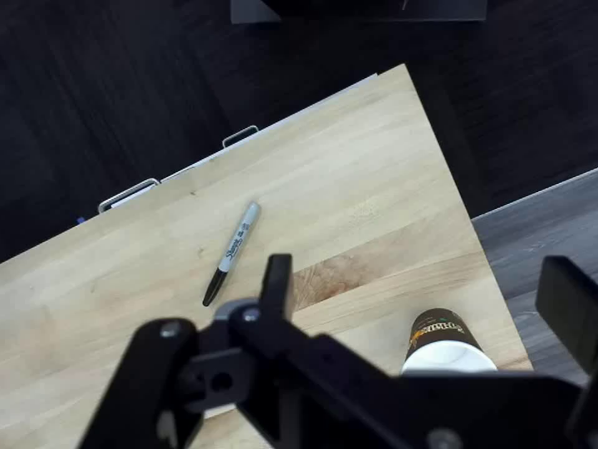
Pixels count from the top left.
the cup seen at column 443, row 342 to the spot at pixel column 84, row 342 straight line: 44 centimeters
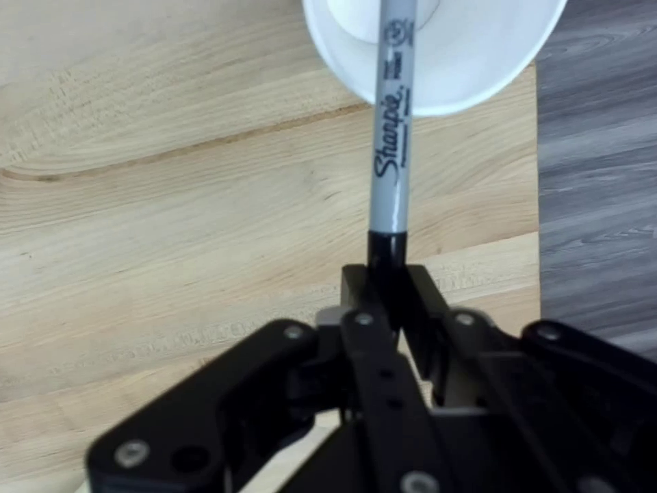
the spot at pixel column 85, row 69 to the marker seen at column 394, row 137 straight line: 20 centimeters
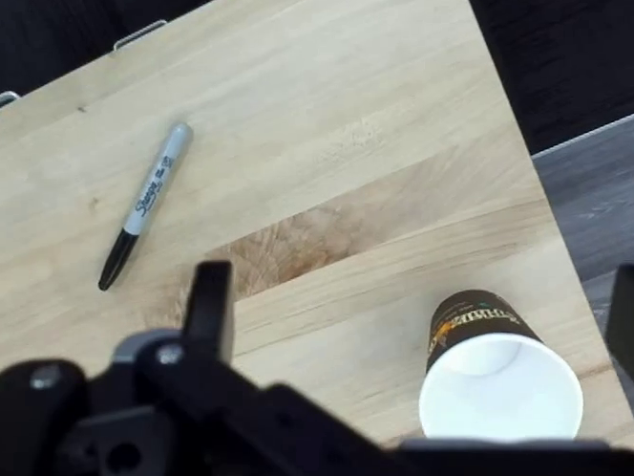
the spot at pixel column 632, row 289 to the cup seen at column 499, row 387 straight line: 33 centimeters
